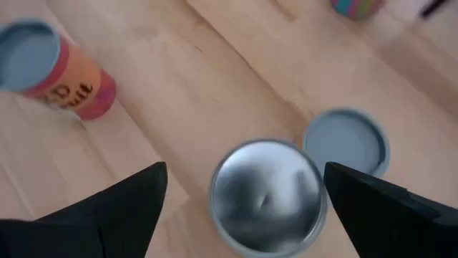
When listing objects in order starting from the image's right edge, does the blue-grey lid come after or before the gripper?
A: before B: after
A: before
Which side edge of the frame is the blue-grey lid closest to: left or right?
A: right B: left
A: right
